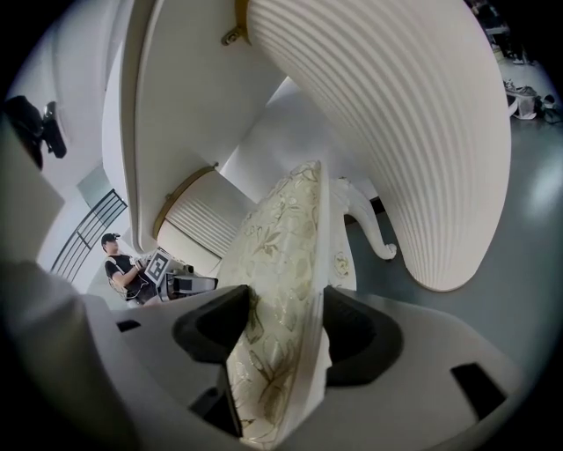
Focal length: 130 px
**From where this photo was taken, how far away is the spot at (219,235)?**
Looks like 0.392 meters.

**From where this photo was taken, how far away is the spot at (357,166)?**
Looks like 0.496 meters.

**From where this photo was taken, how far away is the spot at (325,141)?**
Looks like 0.464 meters.

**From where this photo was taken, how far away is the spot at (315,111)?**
Looks like 0.394 meters.

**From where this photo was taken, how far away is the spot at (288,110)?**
Looks like 0.414 meters.

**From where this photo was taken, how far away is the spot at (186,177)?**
Looks like 0.371 meters.

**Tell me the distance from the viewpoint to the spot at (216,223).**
0.393 meters from the camera.

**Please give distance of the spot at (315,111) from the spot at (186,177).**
Somewhere around 0.508 meters.

